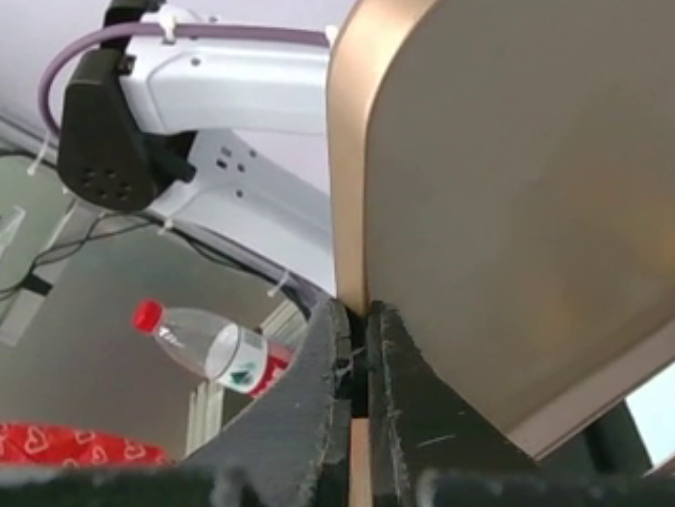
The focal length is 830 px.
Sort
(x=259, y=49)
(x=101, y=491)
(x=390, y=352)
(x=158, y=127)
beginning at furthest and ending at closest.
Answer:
1. (x=158, y=127)
2. (x=259, y=49)
3. (x=390, y=352)
4. (x=101, y=491)

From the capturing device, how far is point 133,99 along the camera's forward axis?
46.1cm

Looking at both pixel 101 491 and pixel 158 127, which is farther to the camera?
pixel 158 127

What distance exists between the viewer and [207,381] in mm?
1196

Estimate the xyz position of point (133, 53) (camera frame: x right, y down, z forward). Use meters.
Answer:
(-0.113, -0.111, 0.456)

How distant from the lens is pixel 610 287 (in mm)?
214

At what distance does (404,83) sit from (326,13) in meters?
0.747

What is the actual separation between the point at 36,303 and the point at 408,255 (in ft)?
2.970

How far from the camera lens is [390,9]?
0.361 feet

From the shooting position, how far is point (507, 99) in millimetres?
136

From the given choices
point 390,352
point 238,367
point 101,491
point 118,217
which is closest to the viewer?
point 101,491

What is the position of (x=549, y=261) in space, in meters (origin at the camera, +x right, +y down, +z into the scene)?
(0.048, 0.002, 0.184)

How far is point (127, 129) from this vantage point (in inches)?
18.49

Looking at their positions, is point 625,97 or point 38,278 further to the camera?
point 38,278

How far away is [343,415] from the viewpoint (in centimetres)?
9.2

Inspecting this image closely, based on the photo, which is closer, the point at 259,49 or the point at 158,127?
the point at 259,49

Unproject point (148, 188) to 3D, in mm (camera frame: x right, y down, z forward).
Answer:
(-116, -40, 509)

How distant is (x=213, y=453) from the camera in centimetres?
8.3

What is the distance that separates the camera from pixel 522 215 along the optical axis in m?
0.164

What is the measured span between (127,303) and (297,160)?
0.344m

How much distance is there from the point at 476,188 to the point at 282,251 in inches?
17.59

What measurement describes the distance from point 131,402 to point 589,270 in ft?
3.895

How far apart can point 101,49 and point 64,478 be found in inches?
18.12
